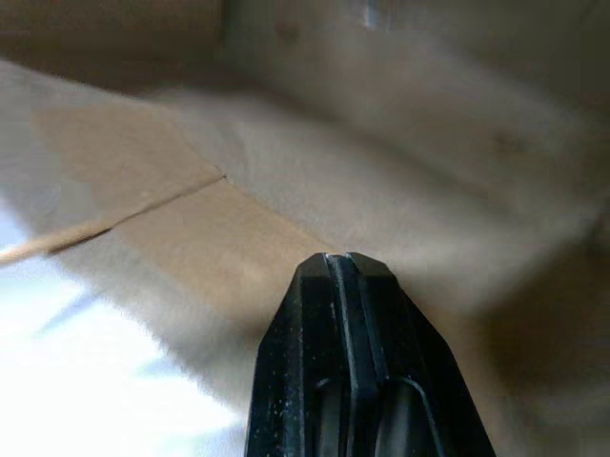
Q: Is pixel (284, 215) more than 0.1 meters from where the picture was taken? Format: JSON
A: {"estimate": true}
Q: Need depth of pixel (437, 401) from the camera. Answer in m. Format: JSON
A: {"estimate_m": 0.059}
Q: how far is pixel (255, 207) from pixel (322, 301) in real life
Answer in m. Format: JSON
A: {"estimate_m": 0.082}
Q: 0.3 meters: is pixel (255, 207) farther than that from the camera? Format: JSON
A: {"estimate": false}
Q: Which would the camera see as farther away: pixel (315, 372) or pixel (316, 242)? Format: JSON
A: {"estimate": "pixel (316, 242)"}
Q: Give the depth of pixel (345, 436) relative to the camera. Answer in m. Format: JSON
A: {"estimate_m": 0.061}
Q: Estimate how far from the lens pixel (322, 301) is. Answer in m. Format: JSON
A: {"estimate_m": 0.072}
Q: I need the actual distance from pixel (345, 436) to pixel (315, 372), not the on-screen one. Answer in m. Format: JSON
A: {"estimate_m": 0.012}
